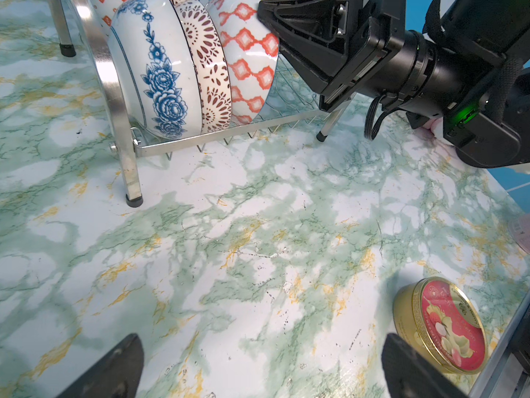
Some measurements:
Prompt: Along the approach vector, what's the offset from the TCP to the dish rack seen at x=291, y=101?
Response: I'd say 43.1 cm.

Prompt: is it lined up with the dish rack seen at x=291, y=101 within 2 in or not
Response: no

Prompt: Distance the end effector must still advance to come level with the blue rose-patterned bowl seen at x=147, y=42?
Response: Approx. 14.6 cm.

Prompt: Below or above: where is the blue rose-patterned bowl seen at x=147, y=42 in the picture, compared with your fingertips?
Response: The blue rose-patterned bowl seen at x=147, y=42 appears above the fingertips in the picture.

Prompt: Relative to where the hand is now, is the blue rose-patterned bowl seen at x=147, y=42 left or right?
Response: That's left.

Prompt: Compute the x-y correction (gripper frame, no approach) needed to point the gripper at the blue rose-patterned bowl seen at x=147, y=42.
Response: It's 8.0 cm left and 10.7 cm up.

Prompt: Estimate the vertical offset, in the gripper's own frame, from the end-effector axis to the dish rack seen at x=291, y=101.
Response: It's 4.4 cm up in the gripper's frame.

